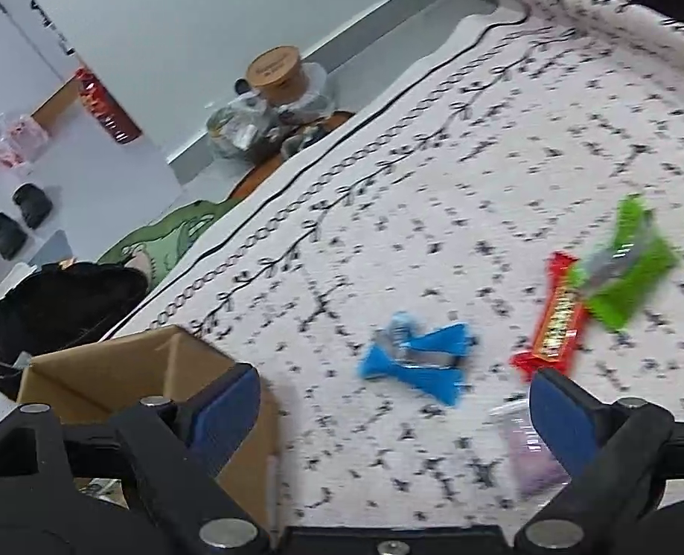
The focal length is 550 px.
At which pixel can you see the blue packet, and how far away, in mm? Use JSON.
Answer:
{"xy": [415, 356], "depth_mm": 283}

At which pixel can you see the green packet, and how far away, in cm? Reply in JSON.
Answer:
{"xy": [627, 267], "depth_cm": 24.1}

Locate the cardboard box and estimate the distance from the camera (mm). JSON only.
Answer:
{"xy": [117, 367], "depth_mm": 311}

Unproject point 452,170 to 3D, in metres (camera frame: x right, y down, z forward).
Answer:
(0.073, -0.071, 0.359)

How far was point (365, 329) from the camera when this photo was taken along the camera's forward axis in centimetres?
33.2

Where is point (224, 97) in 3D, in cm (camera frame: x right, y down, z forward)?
(-29.7, -44.0, 130.5)

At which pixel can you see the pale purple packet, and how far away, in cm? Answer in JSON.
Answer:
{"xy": [527, 453], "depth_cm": 25.2}

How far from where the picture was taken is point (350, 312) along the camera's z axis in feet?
1.131

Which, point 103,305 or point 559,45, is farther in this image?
point 103,305

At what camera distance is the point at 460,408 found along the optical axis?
0.281m

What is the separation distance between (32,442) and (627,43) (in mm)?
400

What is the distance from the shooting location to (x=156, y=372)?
310mm

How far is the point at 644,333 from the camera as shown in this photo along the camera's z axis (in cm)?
24.8

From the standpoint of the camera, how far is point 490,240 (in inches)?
12.49

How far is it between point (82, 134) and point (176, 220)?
90.1 cm

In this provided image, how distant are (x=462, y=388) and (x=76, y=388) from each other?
0.252 meters

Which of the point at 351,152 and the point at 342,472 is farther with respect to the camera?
the point at 351,152

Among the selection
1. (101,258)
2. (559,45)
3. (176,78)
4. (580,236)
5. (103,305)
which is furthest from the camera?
(101,258)

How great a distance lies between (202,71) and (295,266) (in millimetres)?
1032

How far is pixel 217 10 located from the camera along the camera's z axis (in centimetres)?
116.1

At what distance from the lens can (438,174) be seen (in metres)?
0.362

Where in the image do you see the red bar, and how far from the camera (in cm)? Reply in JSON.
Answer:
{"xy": [560, 323], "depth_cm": 26.0}
